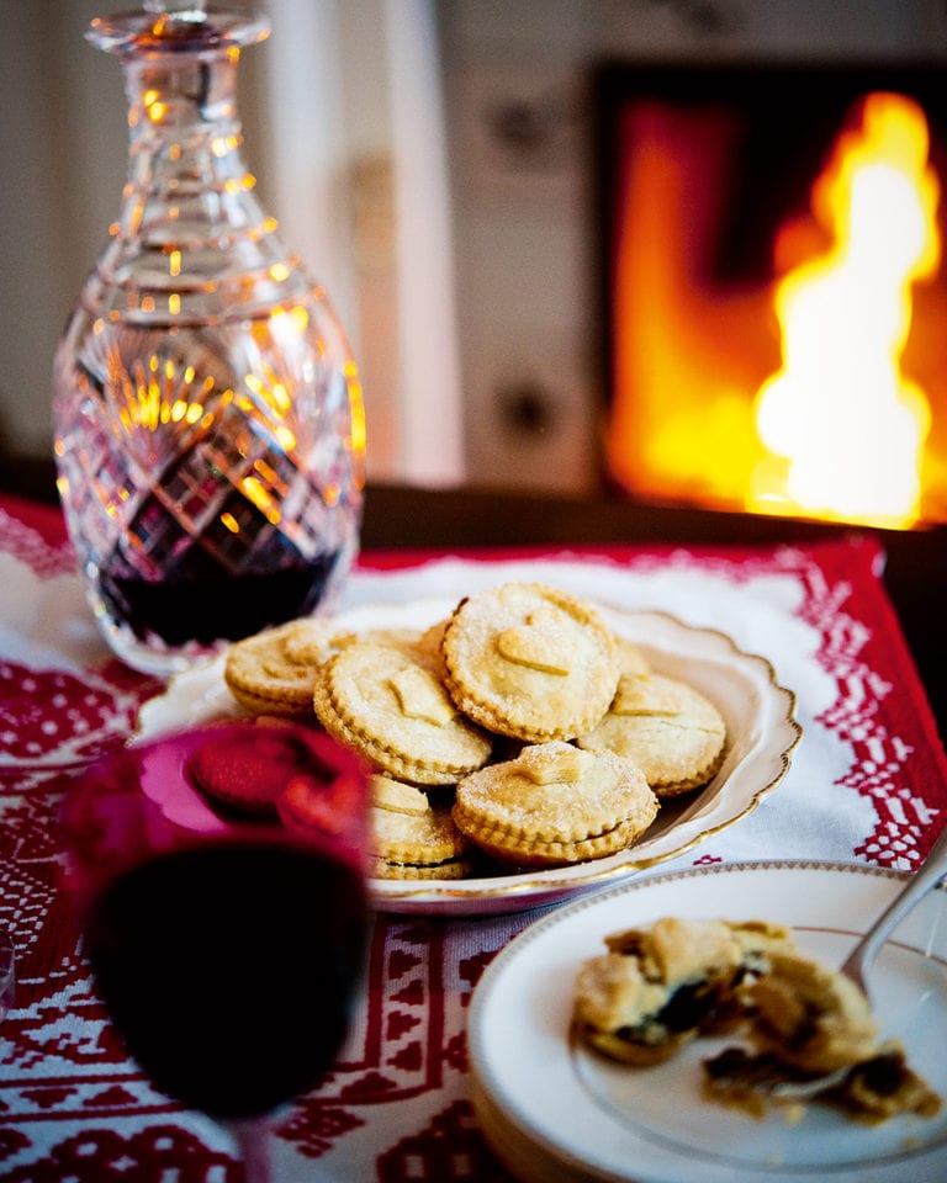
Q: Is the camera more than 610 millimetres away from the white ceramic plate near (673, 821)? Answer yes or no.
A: yes
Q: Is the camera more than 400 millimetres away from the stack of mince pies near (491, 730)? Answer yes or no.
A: yes
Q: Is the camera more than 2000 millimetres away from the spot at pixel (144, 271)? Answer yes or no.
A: no
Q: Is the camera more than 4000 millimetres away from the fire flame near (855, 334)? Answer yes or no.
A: no
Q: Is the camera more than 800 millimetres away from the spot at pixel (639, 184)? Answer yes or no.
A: yes
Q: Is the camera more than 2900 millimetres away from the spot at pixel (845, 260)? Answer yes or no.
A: no
